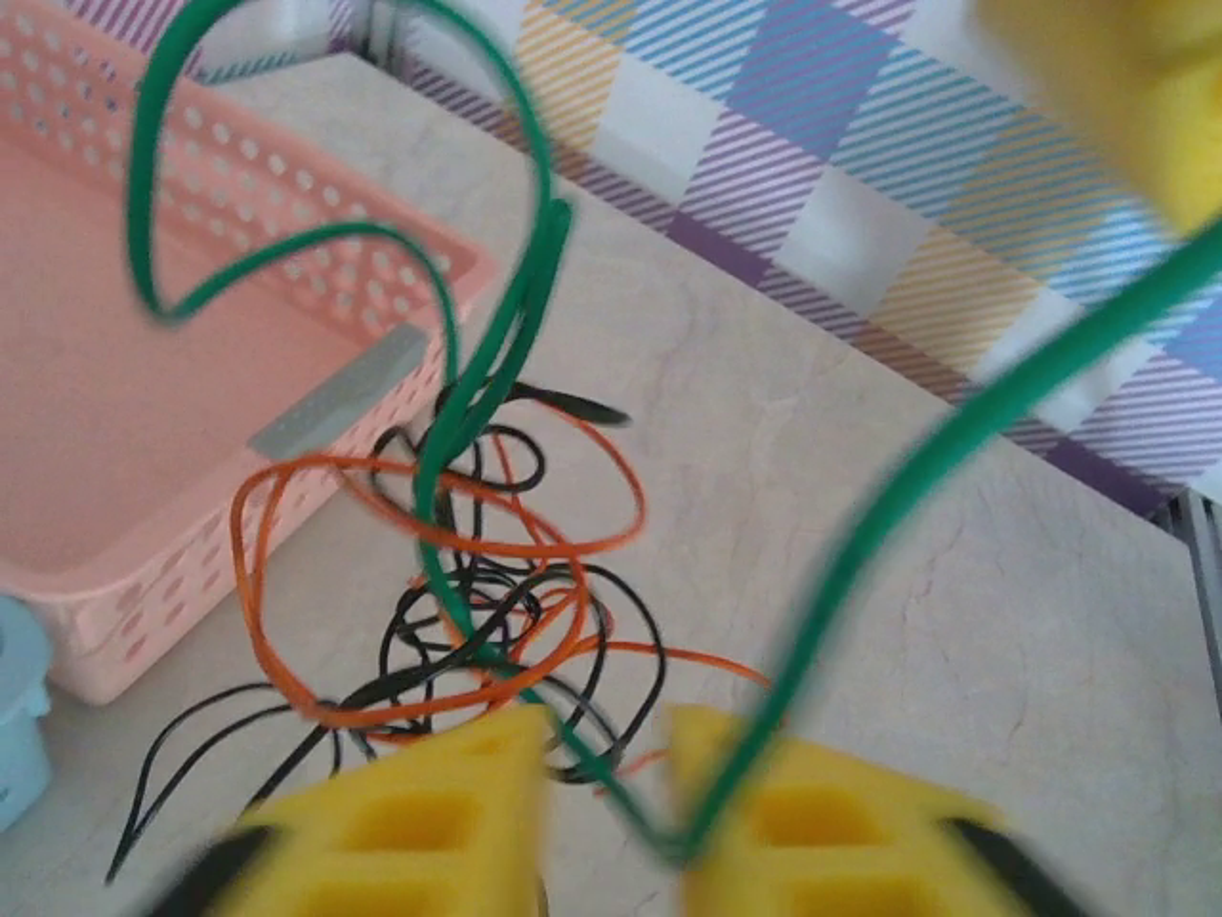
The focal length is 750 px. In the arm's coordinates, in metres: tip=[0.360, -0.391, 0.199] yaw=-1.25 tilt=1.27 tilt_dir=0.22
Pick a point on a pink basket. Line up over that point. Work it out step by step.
Pink basket: at (138, 421)
Spot straight below the gripper: below the picture
Error right in the picture ≈ -0.144 m
Error up in the picture ≈ 0.184 m
Picture right, in the arm's axes = (cos(yaw), sin(yaw)) = (cos(-1.25), sin(-1.25)) = (0.315, -0.949)
Picture up, in the arm's axes = (-sin(yaw), cos(yaw)) = (0.949, 0.315)
Move = error right * picture right + error up * picture up = -0.144 * (0.315, -0.949) + 0.184 * (0.949, 0.315) = (0.129, 0.195) m
Target = tip + move = (0.360, -0.391) + (0.129, 0.195) = (0.489, -0.196) m
Length of the move = sqrt(0.129^2 + 0.195^2) = 0.234 m
Lined up before the move (within 0.02 m)? 0.234 >= 0.02, so no
